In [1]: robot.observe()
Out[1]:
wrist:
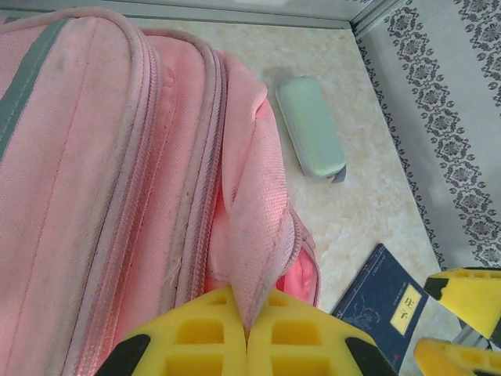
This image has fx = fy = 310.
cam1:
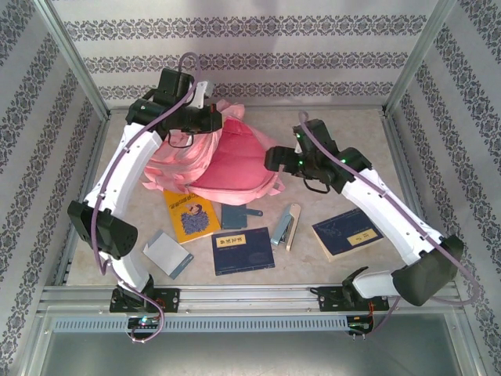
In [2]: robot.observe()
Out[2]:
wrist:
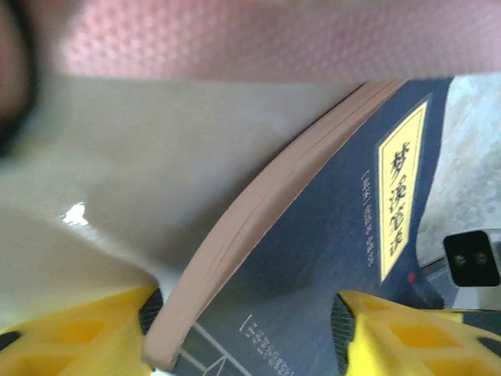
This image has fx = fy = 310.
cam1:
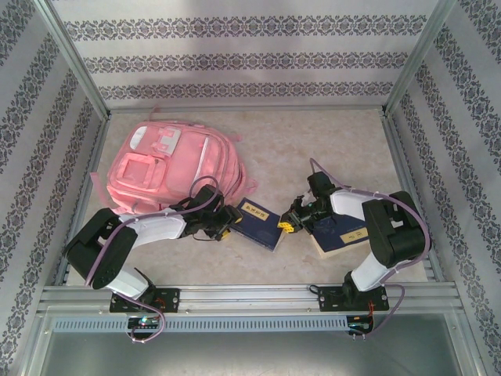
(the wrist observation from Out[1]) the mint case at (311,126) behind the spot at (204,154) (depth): 0.399 meters.
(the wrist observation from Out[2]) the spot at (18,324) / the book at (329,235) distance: 0.096 meters.
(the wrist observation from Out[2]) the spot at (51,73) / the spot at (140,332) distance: 0.062 meters.
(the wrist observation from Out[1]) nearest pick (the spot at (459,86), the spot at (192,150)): The spot at (192,150).
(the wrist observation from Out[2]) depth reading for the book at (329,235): 0.115 meters.
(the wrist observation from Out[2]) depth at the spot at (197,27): 0.060 meters.
